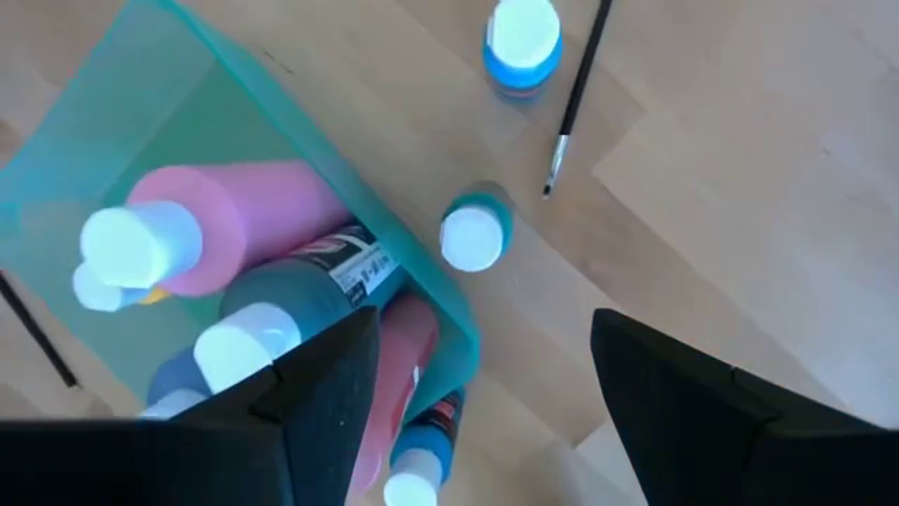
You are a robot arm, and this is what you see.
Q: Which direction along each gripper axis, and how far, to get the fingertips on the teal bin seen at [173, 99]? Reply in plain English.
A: 0.191 meters left, 0.044 meters up and 0.218 meters forward in the hand's frame.
